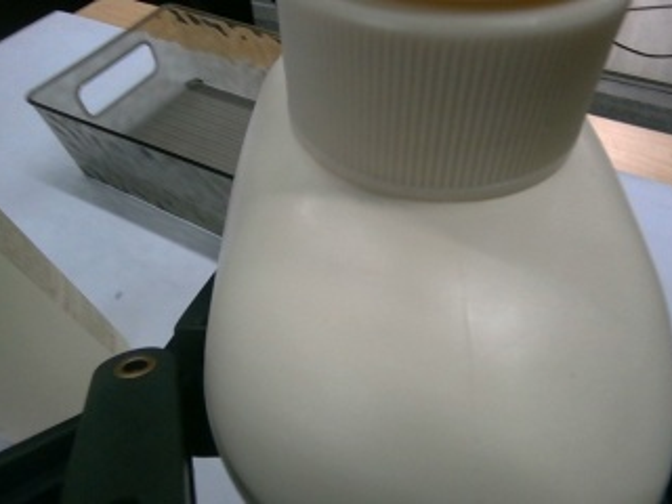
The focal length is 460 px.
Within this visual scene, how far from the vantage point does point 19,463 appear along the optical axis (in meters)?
0.072

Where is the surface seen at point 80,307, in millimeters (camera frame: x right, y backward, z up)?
(-132, -241, -29)

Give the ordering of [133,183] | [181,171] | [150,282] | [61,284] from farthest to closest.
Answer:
1. [133,183]
2. [150,282]
3. [181,171]
4. [61,284]

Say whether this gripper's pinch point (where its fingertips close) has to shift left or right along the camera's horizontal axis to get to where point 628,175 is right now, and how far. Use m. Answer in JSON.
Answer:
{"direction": "right", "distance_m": 0.226}

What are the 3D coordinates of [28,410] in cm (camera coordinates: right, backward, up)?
(-14.5, -22.0, -7.5)

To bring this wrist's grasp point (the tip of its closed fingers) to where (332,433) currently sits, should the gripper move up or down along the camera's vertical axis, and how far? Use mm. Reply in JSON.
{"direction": "down", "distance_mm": 17}

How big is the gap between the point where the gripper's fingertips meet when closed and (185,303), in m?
0.233

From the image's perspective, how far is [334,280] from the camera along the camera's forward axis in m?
0.067

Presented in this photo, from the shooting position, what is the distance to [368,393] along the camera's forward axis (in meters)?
0.059

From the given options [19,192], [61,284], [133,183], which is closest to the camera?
[61,284]

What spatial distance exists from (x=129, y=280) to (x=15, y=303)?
0.133m

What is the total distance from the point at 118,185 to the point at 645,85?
5.459ft

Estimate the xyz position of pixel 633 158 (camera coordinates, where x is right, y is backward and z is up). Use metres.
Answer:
(0.267, -0.396, 0.084)

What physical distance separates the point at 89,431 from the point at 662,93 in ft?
5.910

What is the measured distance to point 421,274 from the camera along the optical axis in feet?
0.216

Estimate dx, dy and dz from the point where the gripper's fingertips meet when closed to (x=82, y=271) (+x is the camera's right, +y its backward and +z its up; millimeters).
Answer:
(-195, -223, -8)

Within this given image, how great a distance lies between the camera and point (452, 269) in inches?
2.60

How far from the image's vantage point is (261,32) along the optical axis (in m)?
0.375

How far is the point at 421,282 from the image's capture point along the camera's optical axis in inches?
2.57

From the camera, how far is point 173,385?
73 mm

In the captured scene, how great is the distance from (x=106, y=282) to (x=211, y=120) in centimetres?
17.9

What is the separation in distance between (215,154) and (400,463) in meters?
0.375

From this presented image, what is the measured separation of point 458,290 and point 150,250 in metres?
0.317

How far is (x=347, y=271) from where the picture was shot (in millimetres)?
68

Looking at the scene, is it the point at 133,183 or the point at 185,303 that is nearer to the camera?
the point at 185,303

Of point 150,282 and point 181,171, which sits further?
point 150,282

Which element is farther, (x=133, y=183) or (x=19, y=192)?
(x=19, y=192)
